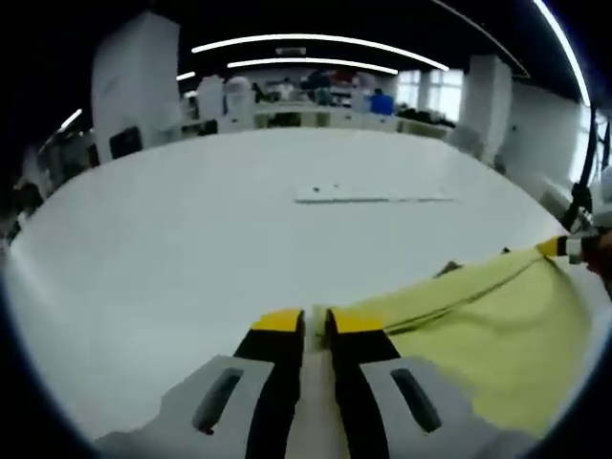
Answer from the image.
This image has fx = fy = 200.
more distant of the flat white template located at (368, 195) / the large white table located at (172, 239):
The flat white template.
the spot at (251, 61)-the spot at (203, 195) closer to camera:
The spot at (203, 195).
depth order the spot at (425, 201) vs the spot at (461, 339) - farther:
The spot at (425, 201).
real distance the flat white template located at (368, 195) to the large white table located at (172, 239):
251 mm.
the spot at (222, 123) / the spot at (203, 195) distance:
1892 mm.
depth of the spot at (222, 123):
1712 mm.
